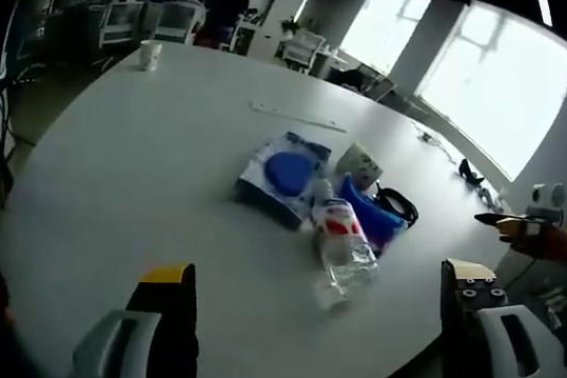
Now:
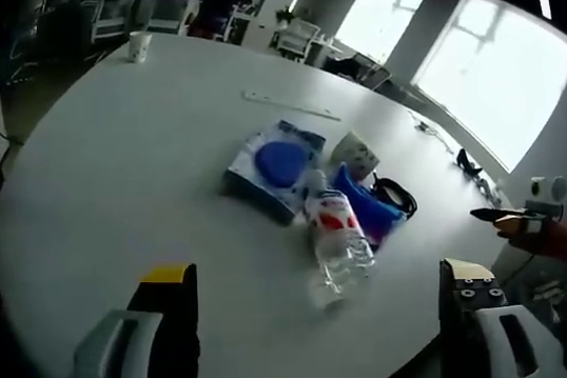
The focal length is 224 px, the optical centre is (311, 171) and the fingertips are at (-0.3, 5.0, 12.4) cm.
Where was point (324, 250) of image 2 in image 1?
[329, 254]
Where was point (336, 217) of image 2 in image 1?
[341, 223]
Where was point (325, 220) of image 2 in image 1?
[330, 226]
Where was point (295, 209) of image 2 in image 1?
[303, 215]
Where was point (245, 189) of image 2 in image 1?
[256, 196]
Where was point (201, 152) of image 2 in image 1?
[213, 160]
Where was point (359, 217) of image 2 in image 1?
[363, 224]
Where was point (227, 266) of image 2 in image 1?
[236, 268]
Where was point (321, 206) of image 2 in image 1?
[328, 214]
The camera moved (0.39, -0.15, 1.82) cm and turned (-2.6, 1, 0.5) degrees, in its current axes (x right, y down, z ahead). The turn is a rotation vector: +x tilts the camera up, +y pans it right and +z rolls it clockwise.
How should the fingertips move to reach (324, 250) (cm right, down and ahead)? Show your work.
Same point in image 1: (329, 254)
Lens distortion: small
With the camera's turn undone = (329, 254) rotated by (2.6, -1, -0.5) degrees = (325, 242)
Parallax in y = 242 - 250 = -8 px, too small to triangulate
Depth ≈ 23.5 cm
Right of the camera ≈ 1.4 cm
Down from the camera ≈ 8.7 cm
Offset = (right, down, depth) - fingertips = (1.4, 8.7, 23.5) - (-0.3, 5.0, 12.4) = (1.7, 3.7, 11.1) cm
If I closed now, would that point be between the fingertips? no
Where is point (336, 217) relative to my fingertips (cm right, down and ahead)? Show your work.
Same point in image 1: (341, 223)
Lens distortion: small
With the camera's turn undone = (341, 223) rotated by (2.6, -1, -0.5) degrees = (337, 212)
Parallax in y = 212 - 217 = -5 px, too small to triangulate
Depth ≈ 24.5 cm
Right of the camera ≈ 2.8 cm
Down from the camera ≈ 5.2 cm
Offset = (right, down, depth) - fingertips = (2.8, 5.2, 24.5) - (-0.3, 5.0, 12.4) = (3.1, 0.2, 12.1) cm
If I closed now, would that point be between the fingertips? no
